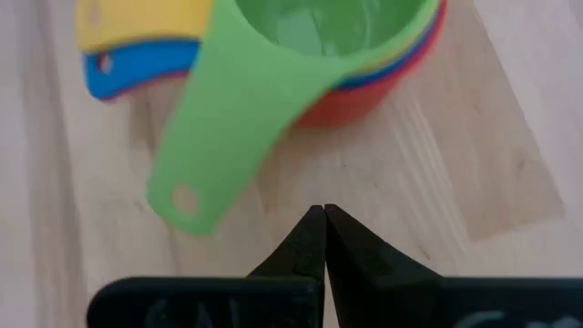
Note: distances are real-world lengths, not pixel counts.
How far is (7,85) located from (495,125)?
268 millimetres

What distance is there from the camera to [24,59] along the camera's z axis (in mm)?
171

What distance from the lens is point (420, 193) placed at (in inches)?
5.74

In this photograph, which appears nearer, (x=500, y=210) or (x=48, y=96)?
(x=500, y=210)

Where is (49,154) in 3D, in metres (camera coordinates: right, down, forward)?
(-0.133, -0.007, 0.160)

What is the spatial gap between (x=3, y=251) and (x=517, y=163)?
26.6cm

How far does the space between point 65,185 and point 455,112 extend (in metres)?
0.209

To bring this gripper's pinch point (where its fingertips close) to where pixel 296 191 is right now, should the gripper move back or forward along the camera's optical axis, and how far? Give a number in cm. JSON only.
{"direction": "forward", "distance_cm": 4.0}

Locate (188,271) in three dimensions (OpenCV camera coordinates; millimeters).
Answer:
(-52, 51, 146)

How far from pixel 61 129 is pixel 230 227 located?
0.361 feet

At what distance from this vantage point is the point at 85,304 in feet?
0.477

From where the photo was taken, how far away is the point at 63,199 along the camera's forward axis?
15.5cm

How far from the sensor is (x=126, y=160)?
0.157m

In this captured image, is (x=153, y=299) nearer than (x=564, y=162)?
Yes

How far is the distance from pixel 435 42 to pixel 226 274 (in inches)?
6.44

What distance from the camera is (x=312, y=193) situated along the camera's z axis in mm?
149

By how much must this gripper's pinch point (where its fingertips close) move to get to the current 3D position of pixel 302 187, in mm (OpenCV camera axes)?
(-6, -8, 40)

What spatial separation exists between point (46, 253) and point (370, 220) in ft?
0.545

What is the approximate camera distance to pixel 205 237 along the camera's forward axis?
14.7 cm

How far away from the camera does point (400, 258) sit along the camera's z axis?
2.60 inches

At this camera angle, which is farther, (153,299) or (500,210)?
(500,210)

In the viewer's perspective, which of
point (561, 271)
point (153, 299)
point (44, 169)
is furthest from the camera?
point (44, 169)

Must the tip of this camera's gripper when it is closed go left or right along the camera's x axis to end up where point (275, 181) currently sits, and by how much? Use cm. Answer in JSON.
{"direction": "left", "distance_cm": 2.0}

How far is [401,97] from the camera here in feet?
0.508

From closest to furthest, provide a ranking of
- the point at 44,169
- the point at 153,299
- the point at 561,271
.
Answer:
the point at 153,299
the point at 561,271
the point at 44,169

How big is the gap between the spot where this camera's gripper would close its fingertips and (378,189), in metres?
0.050

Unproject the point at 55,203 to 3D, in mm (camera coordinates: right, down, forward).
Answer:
(-126, 19, 155)
